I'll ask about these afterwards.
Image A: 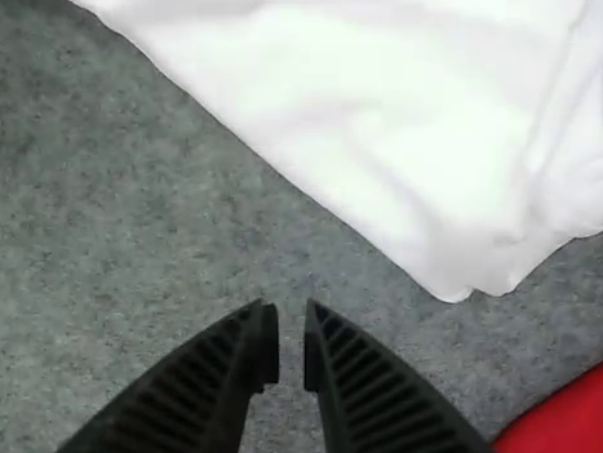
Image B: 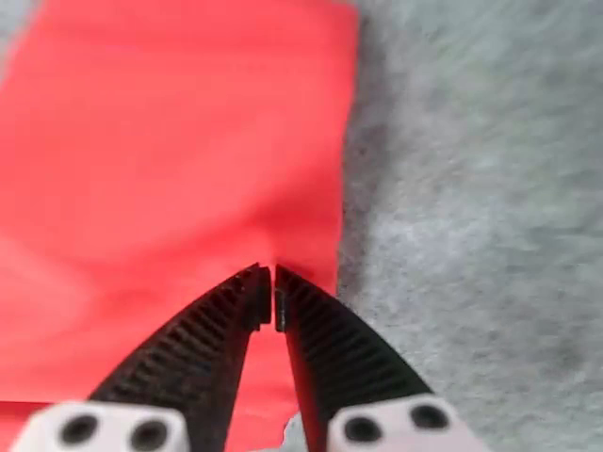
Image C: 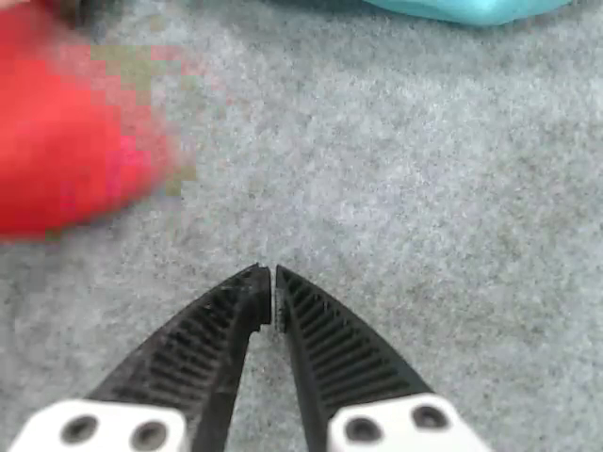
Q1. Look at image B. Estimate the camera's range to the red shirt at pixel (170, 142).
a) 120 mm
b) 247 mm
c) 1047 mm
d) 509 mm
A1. a) 120 mm

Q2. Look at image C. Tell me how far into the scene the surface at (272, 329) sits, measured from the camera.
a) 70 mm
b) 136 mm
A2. b) 136 mm

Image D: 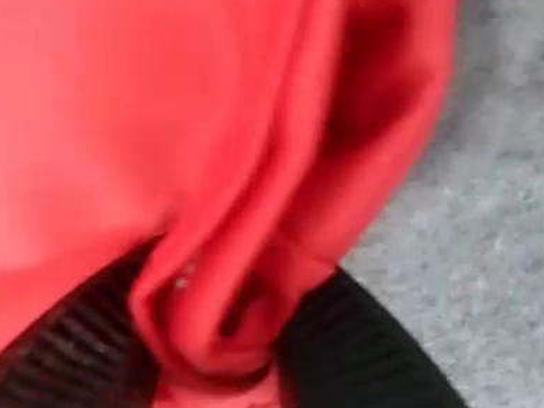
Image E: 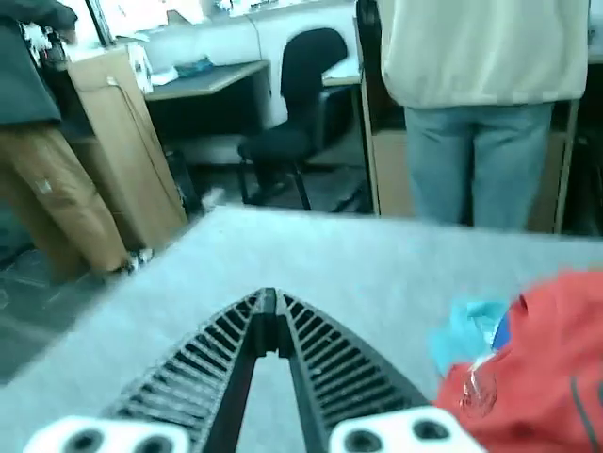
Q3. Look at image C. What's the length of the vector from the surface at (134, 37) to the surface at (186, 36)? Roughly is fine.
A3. 16 mm

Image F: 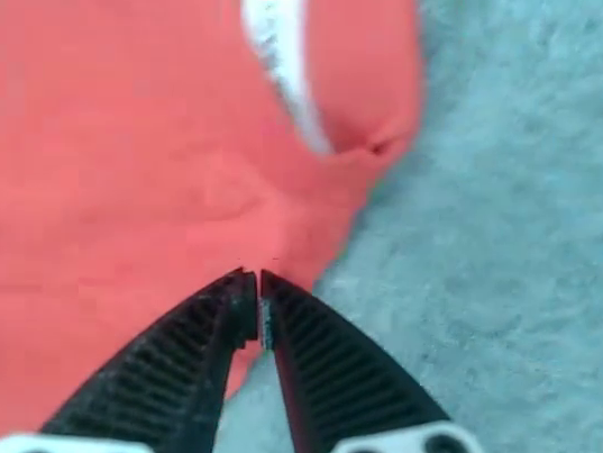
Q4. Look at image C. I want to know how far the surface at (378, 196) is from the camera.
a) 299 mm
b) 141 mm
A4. b) 141 mm

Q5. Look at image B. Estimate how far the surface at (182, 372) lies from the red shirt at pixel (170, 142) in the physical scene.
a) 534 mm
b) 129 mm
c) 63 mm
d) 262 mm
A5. c) 63 mm

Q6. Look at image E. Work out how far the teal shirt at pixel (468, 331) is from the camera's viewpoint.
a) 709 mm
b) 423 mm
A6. b) 423 mm

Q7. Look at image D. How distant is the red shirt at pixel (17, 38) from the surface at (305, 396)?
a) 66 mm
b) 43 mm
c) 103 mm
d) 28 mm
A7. a) 66 mm

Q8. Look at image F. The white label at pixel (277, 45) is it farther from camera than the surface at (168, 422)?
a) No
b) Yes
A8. b) Yes

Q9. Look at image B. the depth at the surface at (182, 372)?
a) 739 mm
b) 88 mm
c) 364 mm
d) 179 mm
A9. b) 88 mm

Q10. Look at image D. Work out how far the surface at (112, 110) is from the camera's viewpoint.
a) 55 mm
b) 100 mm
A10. b) 100 mm

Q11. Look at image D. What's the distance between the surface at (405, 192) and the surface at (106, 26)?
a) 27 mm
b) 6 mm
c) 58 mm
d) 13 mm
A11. c) 58 mm

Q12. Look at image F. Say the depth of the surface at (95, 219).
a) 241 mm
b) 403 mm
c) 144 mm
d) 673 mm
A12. c) 144 mm

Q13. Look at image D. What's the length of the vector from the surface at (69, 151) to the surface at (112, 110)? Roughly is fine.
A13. 11 mm

